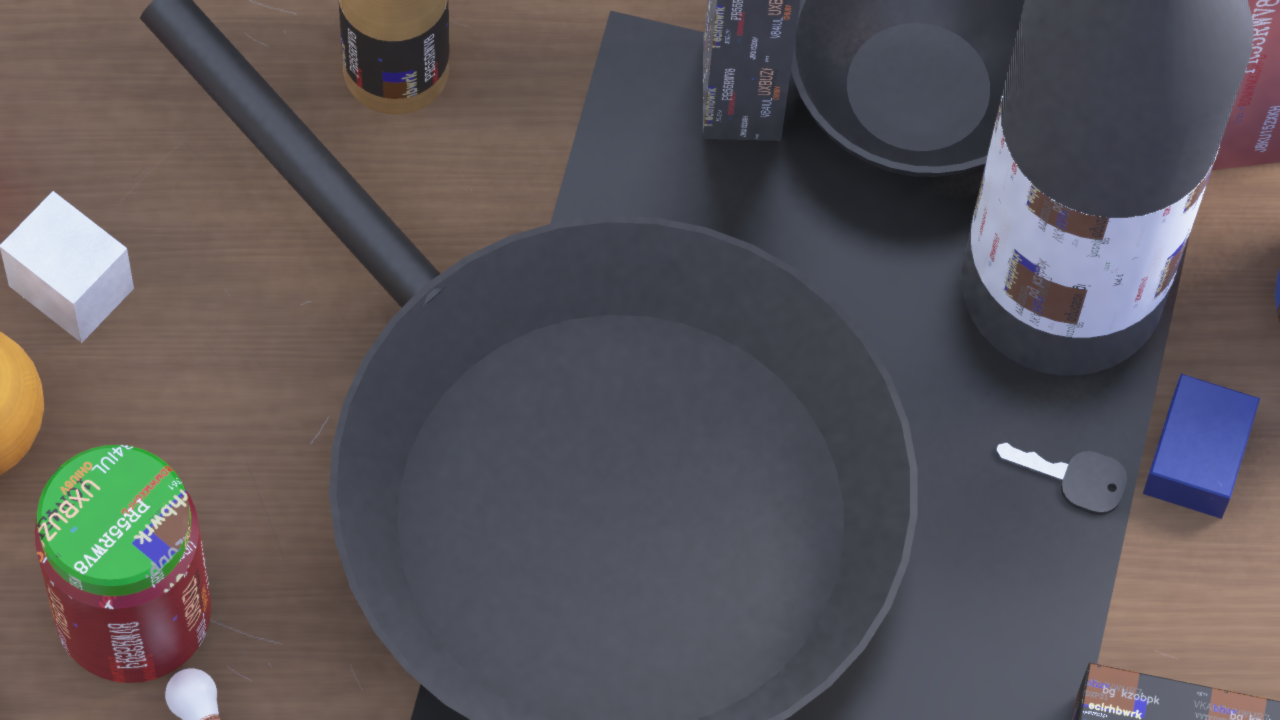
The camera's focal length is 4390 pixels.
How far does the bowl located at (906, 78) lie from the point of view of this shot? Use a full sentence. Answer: As far as I can tell, the bowl located at (906, 78) is 191 cm from the camera.
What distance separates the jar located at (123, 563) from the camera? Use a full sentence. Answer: Relative to the camera, the jar located at (123, 563) sits at a depth of 169 cm.
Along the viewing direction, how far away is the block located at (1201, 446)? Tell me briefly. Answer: The depth of the block located at (1201, 446) is 182 cm.
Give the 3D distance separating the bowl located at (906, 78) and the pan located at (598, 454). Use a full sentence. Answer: The distance from the bowl located at (906, 78) to the pan located at (598, 454) is 22 cm.
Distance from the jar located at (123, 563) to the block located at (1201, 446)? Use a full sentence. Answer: The block located at (1201, 446) and the jar located at (123, 563) sit about 45 cm from each other.
